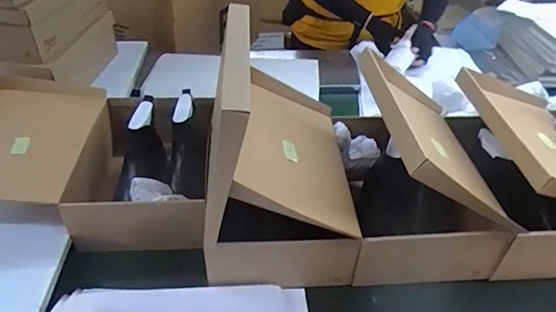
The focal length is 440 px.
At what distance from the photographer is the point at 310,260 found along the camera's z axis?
0.736 m

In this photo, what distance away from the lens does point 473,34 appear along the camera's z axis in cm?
181.8

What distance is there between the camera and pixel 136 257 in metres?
0.830

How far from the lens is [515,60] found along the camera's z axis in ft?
4.710

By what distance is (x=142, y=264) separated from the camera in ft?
2.715

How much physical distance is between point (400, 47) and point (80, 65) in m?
0.877

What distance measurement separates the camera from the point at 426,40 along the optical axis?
53.07 inches

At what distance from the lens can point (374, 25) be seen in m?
1.426

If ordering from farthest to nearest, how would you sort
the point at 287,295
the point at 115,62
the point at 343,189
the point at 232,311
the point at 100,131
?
the point at 115,62 → the point at 100,131 → the point at 343,189 → the point at 287,295 → the point at 232,311

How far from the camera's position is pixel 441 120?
93.8cm

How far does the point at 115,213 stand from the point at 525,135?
2.479 feet

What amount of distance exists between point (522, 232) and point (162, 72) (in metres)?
0.983

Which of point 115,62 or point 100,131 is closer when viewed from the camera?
point 100,131

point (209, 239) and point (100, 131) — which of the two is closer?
point (209, 239)

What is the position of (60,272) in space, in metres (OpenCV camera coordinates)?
(-0.378, 0.203, 0.771)

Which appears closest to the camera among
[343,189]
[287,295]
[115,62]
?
[287,295]

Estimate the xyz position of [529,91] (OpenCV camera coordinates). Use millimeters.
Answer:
(588, -151, 1041)

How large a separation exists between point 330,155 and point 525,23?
36.15 inches

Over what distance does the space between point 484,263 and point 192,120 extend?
0.607 meters

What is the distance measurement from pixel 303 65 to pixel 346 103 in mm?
177

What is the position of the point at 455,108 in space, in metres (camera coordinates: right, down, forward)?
(0.454, -0.121, 1.141)

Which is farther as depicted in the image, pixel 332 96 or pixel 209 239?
pixel 332 96

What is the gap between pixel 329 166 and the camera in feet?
2.816
